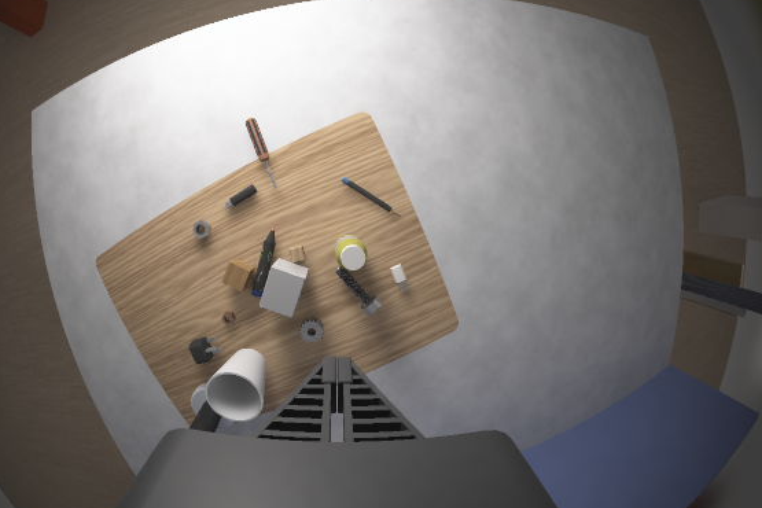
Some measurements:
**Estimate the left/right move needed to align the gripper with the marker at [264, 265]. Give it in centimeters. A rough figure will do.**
11 centimeters left

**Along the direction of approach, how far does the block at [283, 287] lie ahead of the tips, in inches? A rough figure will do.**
about 10 inches

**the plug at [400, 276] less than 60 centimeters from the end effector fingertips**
yep

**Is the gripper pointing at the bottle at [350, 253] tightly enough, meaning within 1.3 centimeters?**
nope

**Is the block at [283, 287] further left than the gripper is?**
yep

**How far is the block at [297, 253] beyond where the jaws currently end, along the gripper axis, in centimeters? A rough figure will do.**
about 32 centimeters

